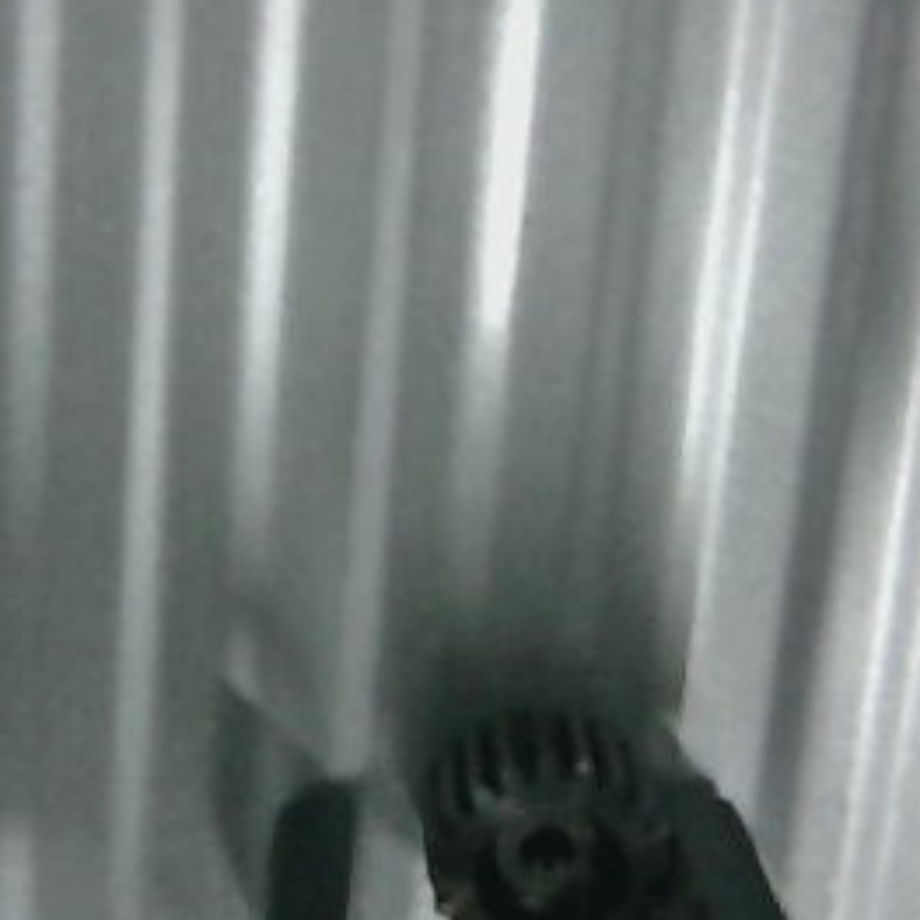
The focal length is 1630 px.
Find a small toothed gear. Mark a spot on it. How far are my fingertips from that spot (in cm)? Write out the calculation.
Where the fingertips would meet: at (511, 900), depth ≈ 16.0 cm
Small toothed gear: at (543, 823), depth ≈ 14.1 cm
Ahead = object depth - fingertip depth = 14.1 - 16.0 = -1.9 cm
Right of the fingertips ≈ 0.1 cm
Down from the fingertips ≈ -1.3 cm
Total distance = √(ahead² + right² + down²) = √((-1.9)² + 0.1² + (-1.3)²) = 2.3 cm
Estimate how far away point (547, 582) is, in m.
0.15
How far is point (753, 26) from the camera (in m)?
0.14
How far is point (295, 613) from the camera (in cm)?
14.9
